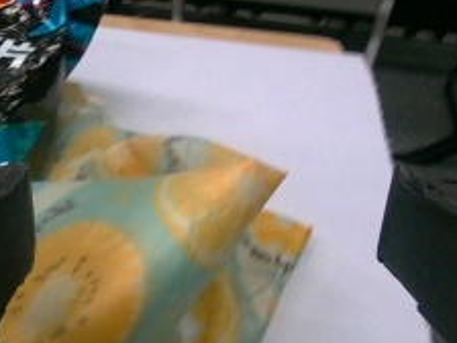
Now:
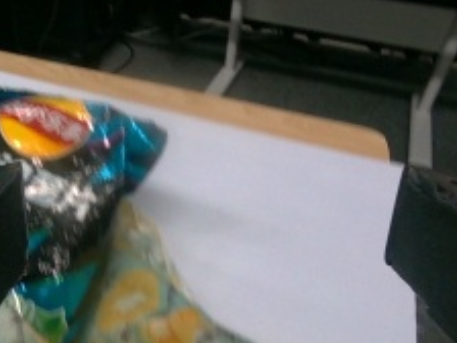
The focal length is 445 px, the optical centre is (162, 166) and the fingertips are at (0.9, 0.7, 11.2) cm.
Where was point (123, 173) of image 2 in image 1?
[65, 30]
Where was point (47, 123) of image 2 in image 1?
out of view
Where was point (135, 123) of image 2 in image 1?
out of view
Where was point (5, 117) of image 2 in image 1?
out of view
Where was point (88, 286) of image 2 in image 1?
[37, 140]
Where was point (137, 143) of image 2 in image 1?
out of view
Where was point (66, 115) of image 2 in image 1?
out of view
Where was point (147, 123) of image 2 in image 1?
out of view
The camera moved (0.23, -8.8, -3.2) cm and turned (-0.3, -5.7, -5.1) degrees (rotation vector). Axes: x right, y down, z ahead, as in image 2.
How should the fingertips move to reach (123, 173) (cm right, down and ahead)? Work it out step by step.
In image 1: (65, 30)
Lens distortion: small
Corrected for the turn = (65, 30) rotated by (0.3, 5.7, 5.1) degrees = (123, 23)
Shift in y = 23 - 173 = -150 px
Pixels from centre = 23 - 166 = -143 px
Depth = (focal length × move down - pixels from centre × move ahead) / shift = (445 × (-8.8) - (-143) × (-3.2)) / (-150) = (-3916 - 457.6) / (-150) = -4373.6 / (-150) = 29.2 cm
Right of the camera = (x - centre x) × depth / focal length = (123 - 162) × 29.2 / 445 = -2.6 cm
Down from the camera = (y - centre y) × depth / focal length = (173 - 166) × 29.2 / 445 = 0.5 cm
Offset = (right, down, depth) - fingertips = (-2.6, 0.5, 29.2) - (0.9, 0.7, 11.2) = (-3.5, -0.2, 18.0) cm
Between the fingers? no
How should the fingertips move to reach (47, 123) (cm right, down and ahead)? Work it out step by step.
In image 1: out of view, so can't triangulate
Depth ≈ 29.3 cm
Right of the camera = (x - centre x) × depth / focal length = (47 - 162) × 29.3 / 445 = -7.6 cm
Down from the camera = (y - centre y) × depth / focal length = (123 - 166) × 29.3 / 445 = -2.8 cm
Offset = (right, down, depth) - fingertips = (-7.6, -2.8, 29.3) - (0.9, 0.7, 11.2) = (-8.5, -3.5, 18.1) cm
Between the fingers? no
